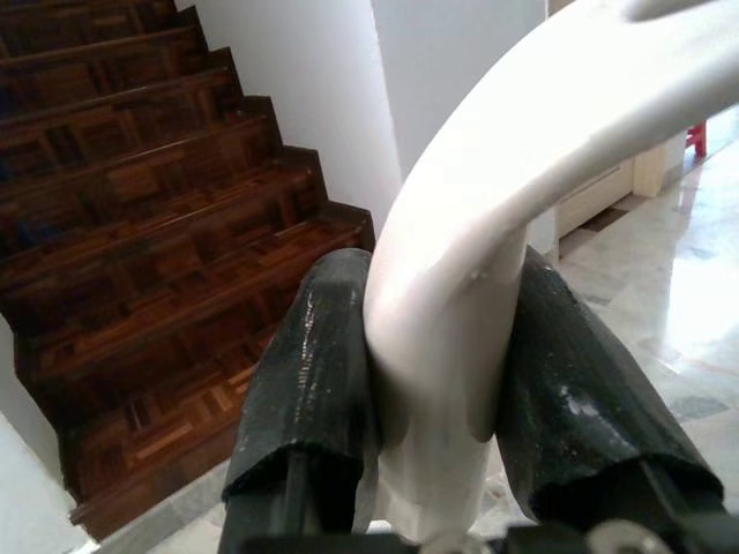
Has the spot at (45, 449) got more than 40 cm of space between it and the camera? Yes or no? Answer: yes
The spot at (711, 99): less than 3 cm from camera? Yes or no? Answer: no
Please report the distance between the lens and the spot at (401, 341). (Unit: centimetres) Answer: 6.0 cm or so.
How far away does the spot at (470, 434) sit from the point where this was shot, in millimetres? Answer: Looks like 72 mm.
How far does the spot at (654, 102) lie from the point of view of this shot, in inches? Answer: Estimated at 2.4 in.
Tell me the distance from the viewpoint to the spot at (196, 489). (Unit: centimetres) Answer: Roughly 99.3 cm.
